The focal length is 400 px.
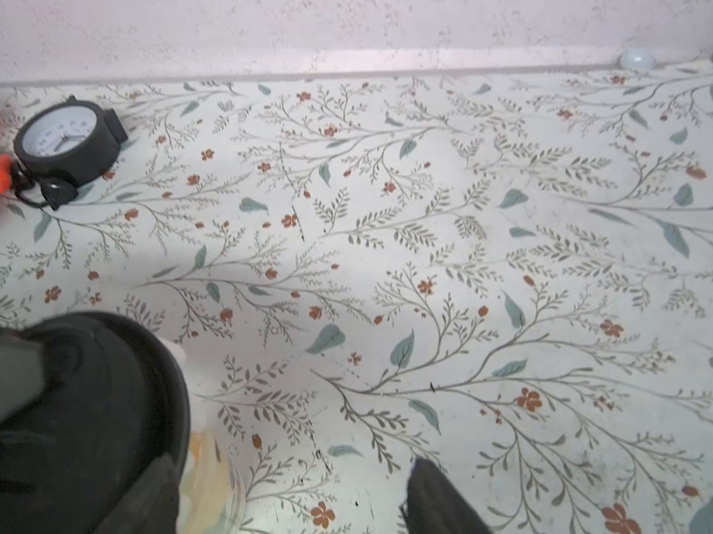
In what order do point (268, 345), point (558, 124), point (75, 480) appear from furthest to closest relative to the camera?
point (558, 124), point (268, 345), point (75, 480)

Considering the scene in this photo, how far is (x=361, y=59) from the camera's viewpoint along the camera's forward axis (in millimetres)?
557

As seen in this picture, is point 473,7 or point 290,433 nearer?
point 290,433

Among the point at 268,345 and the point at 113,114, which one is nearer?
the point at 268,345

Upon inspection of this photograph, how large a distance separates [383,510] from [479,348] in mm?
135

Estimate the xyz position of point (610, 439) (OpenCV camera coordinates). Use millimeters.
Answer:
(166, 108, 301)

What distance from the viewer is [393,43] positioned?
55.1 centimetres

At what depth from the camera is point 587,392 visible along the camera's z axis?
0.32m

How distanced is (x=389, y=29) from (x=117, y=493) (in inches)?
22.56

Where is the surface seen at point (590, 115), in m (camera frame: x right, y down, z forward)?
(0.254, -0.159, 0.489)

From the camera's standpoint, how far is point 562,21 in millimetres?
542

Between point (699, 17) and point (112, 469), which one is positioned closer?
point (112, 469)

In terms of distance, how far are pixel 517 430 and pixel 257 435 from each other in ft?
0.60

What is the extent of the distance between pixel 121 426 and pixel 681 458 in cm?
34.2

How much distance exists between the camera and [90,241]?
37.2cm

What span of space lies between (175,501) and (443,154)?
41.9 cm

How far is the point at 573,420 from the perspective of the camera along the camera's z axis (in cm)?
30.7

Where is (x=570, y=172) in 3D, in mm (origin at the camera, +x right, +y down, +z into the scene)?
(210, -90, 439)

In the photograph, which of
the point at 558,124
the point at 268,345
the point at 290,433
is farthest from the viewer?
the point at 558,124

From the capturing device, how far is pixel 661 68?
0.56 meters

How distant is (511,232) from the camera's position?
39.5 cm

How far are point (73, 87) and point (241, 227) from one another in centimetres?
38.4

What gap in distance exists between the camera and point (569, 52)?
0.57 meters
